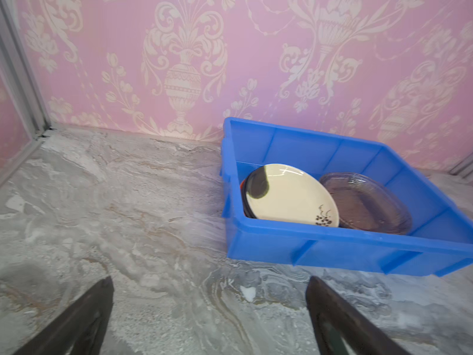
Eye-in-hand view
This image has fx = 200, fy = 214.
left or right to line up w/ the cream plate @ (287, 196)? Tell me briefly. -> Right, that's it.
Estimate the distance between the camera and the cream plate @ (287, 196). Report lengths in centimeters. Tell me briefly. -> That's 35.6 cm.
What's the forward offset of the blue plastic bin @ (445, 242) from the fingertips along the tool axis in centimeters? Tell me briefly. -> Estimated 12.4 cm.
